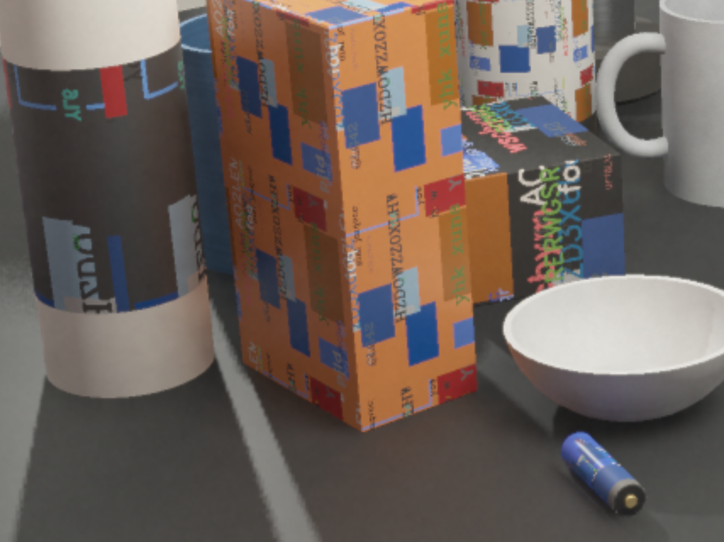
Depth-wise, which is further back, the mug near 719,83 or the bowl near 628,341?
mug

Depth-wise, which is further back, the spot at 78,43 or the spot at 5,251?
spot at 5,251

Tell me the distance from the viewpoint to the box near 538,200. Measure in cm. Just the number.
105.7

